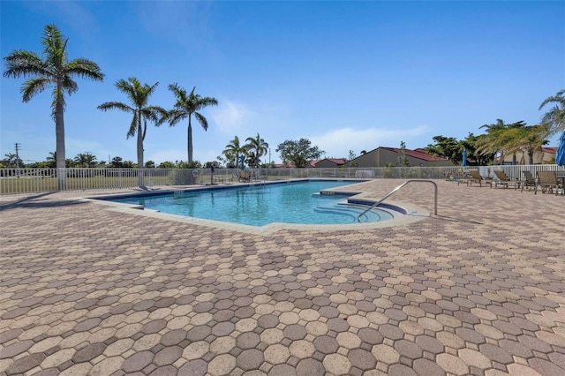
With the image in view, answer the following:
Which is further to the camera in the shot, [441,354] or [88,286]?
[88,286]

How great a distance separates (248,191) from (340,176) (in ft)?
52.5

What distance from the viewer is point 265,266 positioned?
2.95 meters

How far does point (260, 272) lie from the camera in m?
2.78

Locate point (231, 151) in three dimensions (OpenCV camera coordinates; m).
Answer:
(-7.79, -5.63, 39.81)

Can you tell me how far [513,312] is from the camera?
196cm

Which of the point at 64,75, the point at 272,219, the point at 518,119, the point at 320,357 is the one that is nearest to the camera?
the point at 320,357

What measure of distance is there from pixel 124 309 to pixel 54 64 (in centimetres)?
1706

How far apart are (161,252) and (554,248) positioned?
17.4 ft

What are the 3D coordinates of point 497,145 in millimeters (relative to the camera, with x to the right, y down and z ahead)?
(21594, -4301, 26047)

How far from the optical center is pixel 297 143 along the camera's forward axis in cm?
5684

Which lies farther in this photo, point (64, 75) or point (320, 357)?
point (64, 75)

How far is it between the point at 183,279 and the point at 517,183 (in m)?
15.4

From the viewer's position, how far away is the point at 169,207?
32.2ft

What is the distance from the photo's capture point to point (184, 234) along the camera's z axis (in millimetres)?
4445

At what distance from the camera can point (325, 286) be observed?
7.96 feet

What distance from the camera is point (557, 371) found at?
4.55 feet

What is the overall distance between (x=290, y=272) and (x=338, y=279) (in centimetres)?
50

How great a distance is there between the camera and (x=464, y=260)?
121 inches

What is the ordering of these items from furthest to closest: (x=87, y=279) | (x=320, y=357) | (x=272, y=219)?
(x=272, y=219) → (x=87, y=279) → (x=320, y=357)

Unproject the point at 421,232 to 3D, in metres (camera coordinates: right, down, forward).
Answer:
(2.38, 0.76, 4.43)

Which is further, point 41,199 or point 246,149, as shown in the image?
point 246,149

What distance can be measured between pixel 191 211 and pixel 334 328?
822 centimetres
